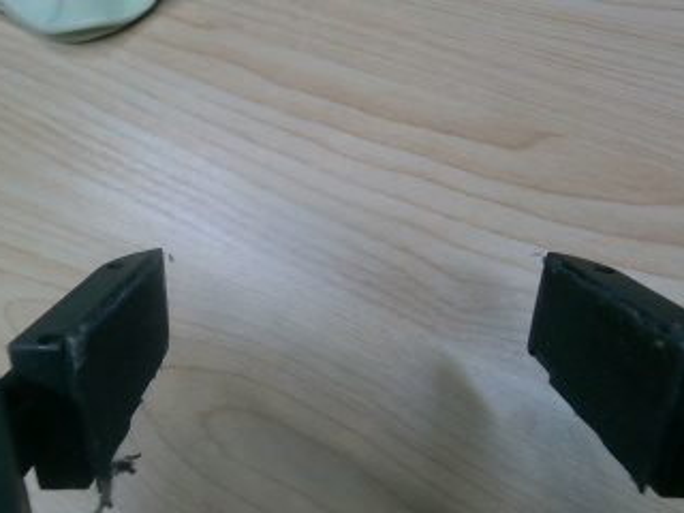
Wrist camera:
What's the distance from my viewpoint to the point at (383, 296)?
about 13 cm
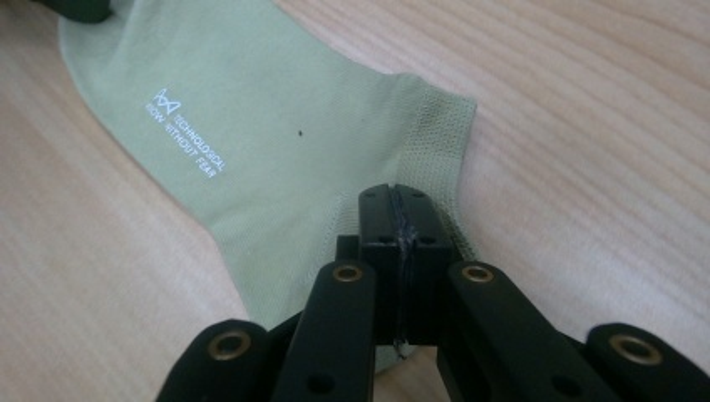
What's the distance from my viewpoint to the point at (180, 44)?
about 14 cm
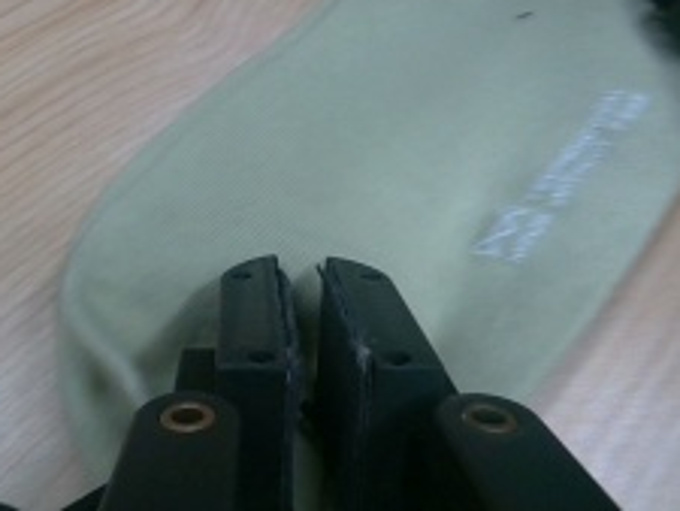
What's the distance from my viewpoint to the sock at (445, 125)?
about 14 cm
